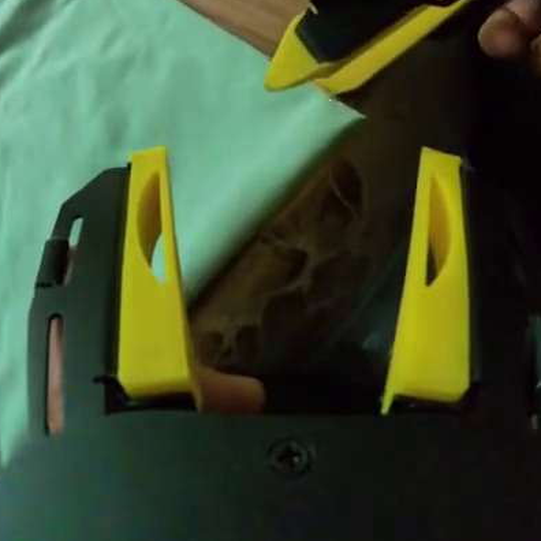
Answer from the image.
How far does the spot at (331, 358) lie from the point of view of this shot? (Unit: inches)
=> 14.2 in
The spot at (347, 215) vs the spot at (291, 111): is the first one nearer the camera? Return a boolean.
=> False
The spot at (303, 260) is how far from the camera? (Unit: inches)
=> 11.1 in
